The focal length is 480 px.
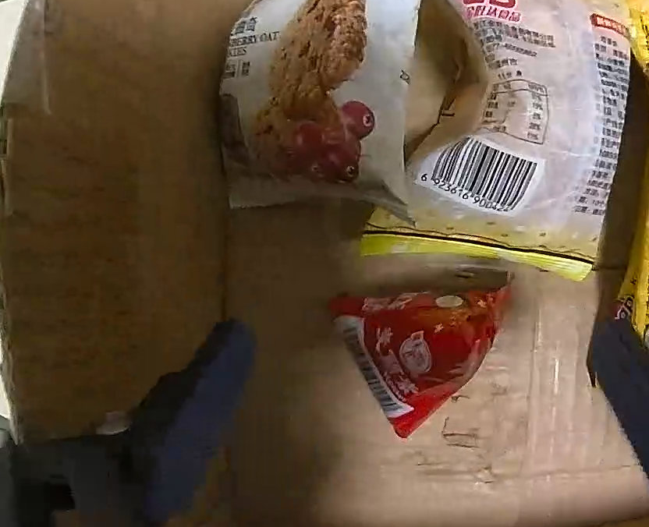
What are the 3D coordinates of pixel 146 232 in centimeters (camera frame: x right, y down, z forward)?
(-5.0, -0.7, 12.8)

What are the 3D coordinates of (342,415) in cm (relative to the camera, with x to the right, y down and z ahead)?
(0.5, 5.8, 17.5)

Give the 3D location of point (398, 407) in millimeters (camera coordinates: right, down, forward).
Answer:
(22, 46, 147)

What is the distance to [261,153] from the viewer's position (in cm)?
14.5

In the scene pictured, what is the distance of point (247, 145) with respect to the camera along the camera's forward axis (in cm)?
14.9

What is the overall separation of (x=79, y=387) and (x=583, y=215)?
5.90 inches

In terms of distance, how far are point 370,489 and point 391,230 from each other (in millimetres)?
106

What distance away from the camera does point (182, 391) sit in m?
0.091

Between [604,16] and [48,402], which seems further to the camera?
[604,16]

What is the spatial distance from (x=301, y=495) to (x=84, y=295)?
121 mm

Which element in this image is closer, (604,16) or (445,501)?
(604,16)

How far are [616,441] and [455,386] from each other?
0.086m

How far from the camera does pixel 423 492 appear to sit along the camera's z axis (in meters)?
0.173

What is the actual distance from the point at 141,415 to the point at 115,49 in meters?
0.084

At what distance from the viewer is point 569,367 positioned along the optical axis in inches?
6.38

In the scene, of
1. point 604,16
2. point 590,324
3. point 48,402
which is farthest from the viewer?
point 590,324

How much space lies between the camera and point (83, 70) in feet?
0.313

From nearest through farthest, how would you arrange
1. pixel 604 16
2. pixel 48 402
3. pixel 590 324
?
1. pixel 48 402
2. pixel 604 16
3. pixel 590 324

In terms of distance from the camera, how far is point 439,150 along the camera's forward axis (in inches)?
5.00

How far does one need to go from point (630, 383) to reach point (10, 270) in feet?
0.421

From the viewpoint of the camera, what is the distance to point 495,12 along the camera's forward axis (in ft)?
0.376

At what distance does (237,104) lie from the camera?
0.146m
